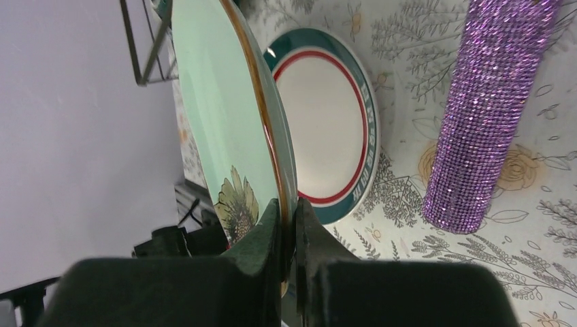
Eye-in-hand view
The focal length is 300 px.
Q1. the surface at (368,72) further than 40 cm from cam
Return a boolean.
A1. False

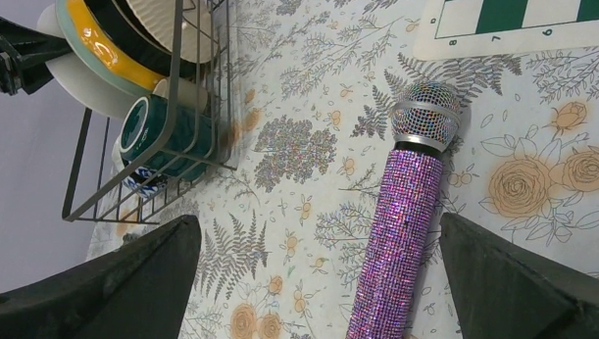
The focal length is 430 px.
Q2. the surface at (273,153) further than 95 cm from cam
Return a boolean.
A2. False

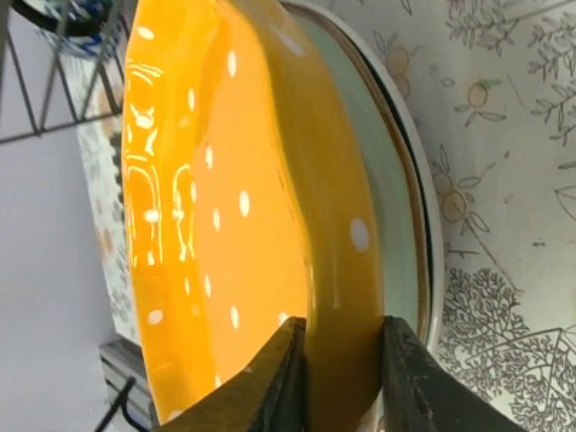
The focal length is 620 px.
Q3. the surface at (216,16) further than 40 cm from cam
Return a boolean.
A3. False

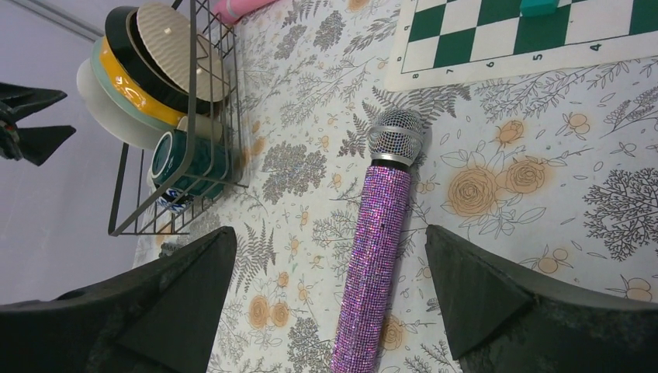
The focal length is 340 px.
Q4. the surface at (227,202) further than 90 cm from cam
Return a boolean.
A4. False

